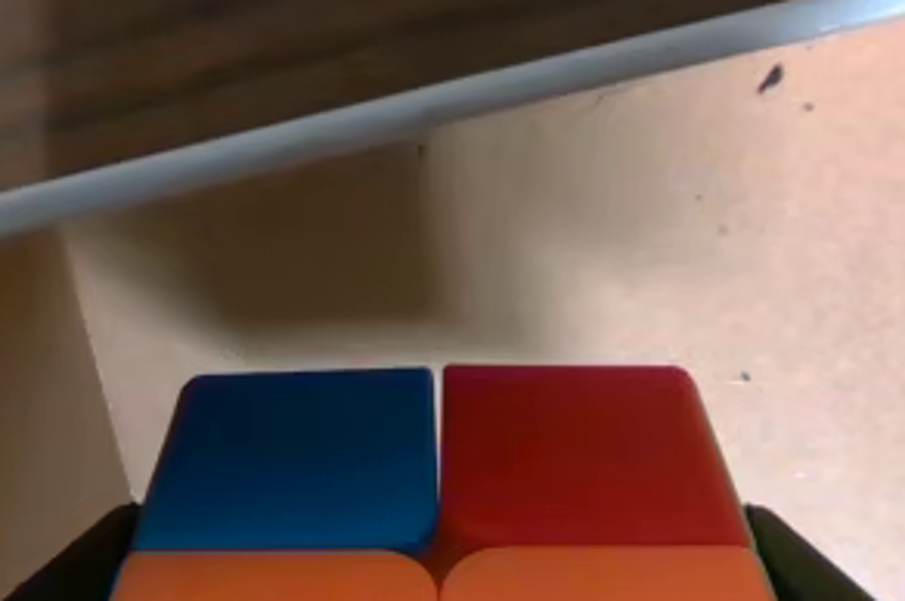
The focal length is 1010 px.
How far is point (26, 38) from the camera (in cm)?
16.3
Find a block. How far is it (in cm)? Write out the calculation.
Position in the image: (299, 466)
Opposite edges: (159, 460), (435, 460)
Apparent size = 435 − 159 = 276 px
Real size ≈ 2.3 cm
Distance from the camera = focal length × real size / apparent size = 1010 × 2.3 / 276 = 8.4 cm
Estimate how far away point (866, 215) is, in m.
0.170
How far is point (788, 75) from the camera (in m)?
0.168
